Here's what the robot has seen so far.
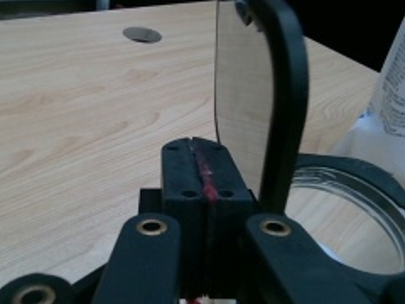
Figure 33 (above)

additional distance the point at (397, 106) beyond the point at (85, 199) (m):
0.040
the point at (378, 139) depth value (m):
0.290
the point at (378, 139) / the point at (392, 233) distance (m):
0.144
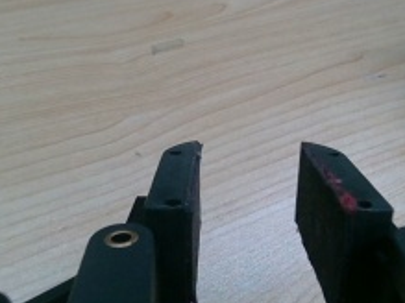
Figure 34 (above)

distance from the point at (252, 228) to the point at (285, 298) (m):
0.030
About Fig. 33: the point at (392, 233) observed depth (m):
0.163
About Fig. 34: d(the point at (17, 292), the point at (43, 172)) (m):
0.055
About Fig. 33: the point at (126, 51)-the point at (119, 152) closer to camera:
point at (119, 152)
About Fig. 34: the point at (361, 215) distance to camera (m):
0.072
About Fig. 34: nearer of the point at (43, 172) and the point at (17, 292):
point at (17, 292)
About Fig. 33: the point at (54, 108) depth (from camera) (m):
0.297
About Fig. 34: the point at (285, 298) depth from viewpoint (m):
0.139
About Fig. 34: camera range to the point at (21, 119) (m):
0.197
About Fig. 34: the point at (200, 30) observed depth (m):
0.264
